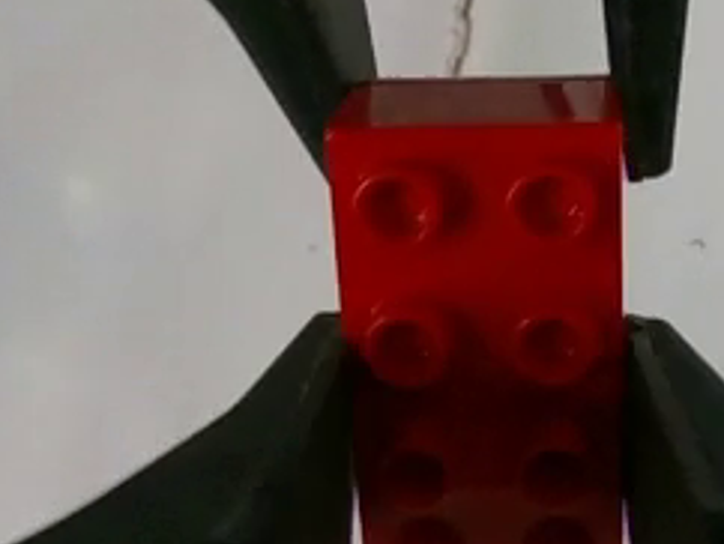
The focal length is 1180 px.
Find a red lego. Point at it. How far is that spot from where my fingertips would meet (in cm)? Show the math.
Where the fingertips would meet: at (490, 350), depth ≈ 14.9 cm
Red lego: at (474, 186), depth ≈ 12.7 cm
Forward = object depth - fingertip depth = 12.7 - 14.9 = -2.2 cm
Right of the fingertips ≈ -0.1 cm
Down from the fingertips ≈ -2.1 cm
Straight-line distance = √(forward² + right² + down²) = √((-2.2)² + (-0.1)² + (-2.1)²) = 3.0 cm
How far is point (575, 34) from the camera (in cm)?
37.5
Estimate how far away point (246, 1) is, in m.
0.13
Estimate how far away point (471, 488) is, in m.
0.14
